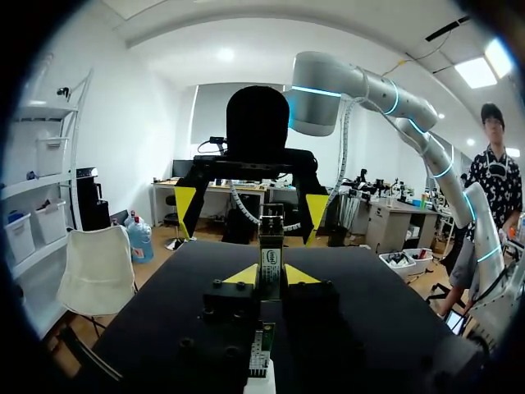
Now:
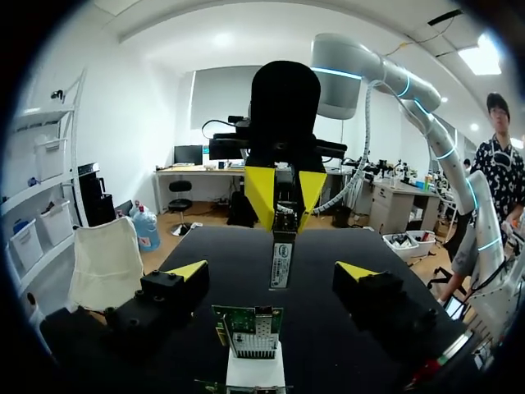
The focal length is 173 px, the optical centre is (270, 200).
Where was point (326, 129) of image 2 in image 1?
[323, 147]
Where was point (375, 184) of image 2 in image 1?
[371, 203]
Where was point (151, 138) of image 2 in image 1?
[150, 149]
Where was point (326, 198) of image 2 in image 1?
[323, 218]
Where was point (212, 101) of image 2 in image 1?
[213, 117]
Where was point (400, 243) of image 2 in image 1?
[397, 262]
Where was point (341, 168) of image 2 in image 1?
[338, 188]
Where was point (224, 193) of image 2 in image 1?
[220, 210]
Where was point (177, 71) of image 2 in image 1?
[179, 84]
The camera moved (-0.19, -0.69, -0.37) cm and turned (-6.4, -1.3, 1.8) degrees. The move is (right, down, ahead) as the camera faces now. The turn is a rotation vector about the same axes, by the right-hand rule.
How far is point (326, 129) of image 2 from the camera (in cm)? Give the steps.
Match in image 1: (323, 147)
Lens distortion: too large to triangulate
Estimated depth: about 269.1 cm
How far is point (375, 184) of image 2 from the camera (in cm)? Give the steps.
Match in image 1: (371, 203)
Lens distortion: too large to triangulate
Estimated depth: about 174.6 cm
